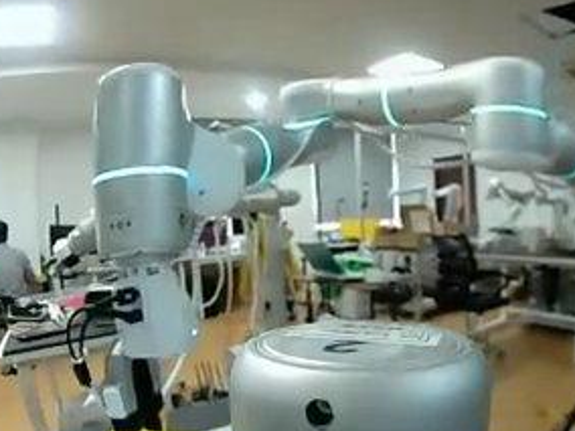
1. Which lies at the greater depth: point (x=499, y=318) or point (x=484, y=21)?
Point (x=499, y=318), by depth.
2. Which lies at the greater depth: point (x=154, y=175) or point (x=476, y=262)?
Point (x=476, y=262), by depth.
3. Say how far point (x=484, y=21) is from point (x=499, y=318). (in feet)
Around 8.3 ft.
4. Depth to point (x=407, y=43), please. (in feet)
Maybe 11.5 ft.
